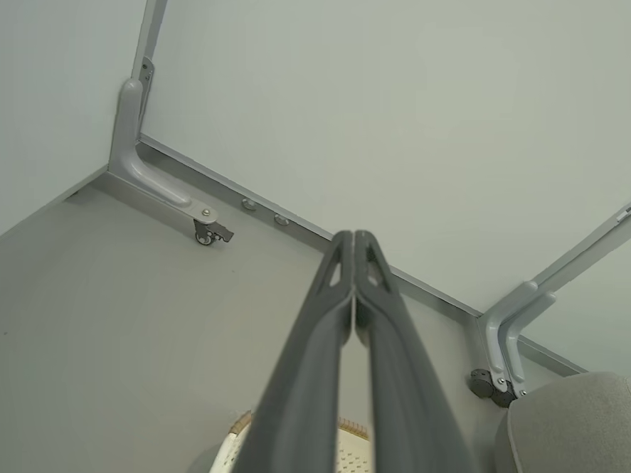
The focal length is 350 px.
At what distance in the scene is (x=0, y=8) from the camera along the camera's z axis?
1.003 ft

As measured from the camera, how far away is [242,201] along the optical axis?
0.884 metres

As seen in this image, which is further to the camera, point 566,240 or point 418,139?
point 566,240

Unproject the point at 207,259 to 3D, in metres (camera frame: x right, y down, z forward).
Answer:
(-0.215, 0.046, 0.724)

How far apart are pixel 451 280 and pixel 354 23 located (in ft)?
2.014

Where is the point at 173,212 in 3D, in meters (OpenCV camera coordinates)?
(-0.299, -0.052, 0.766)

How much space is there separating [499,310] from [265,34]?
82.4 cm

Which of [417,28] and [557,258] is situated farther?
[557,258]

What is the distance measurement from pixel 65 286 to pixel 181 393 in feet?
0.816

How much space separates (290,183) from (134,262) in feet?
1.101

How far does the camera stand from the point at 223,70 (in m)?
0.645

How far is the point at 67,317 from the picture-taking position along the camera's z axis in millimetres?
540

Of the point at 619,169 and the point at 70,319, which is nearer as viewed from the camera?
the point at 70,319

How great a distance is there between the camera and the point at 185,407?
52.8 centimetres

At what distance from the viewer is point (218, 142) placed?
737 mm

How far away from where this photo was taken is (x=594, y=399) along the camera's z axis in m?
0.516

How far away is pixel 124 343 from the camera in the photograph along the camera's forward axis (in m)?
0.551

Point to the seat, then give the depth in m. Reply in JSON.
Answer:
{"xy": [605, 434], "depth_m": 0.474}
